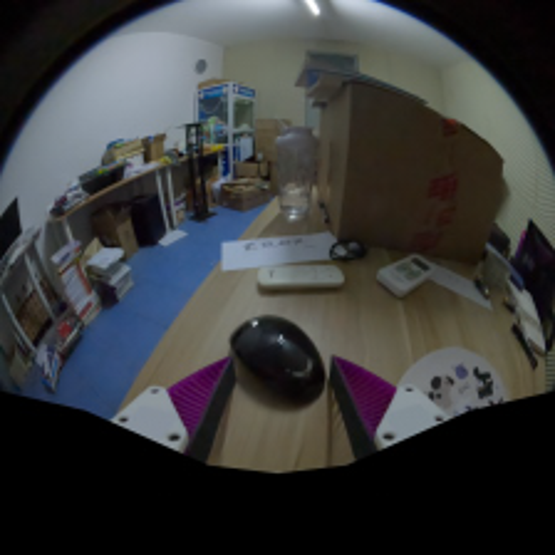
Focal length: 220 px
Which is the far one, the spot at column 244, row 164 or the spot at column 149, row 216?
The spot at column 244, row 164, by depth.
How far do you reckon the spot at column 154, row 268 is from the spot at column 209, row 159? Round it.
Looks like 1.9 m.
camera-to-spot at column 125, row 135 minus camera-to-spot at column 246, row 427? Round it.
That's about 1.4 m.
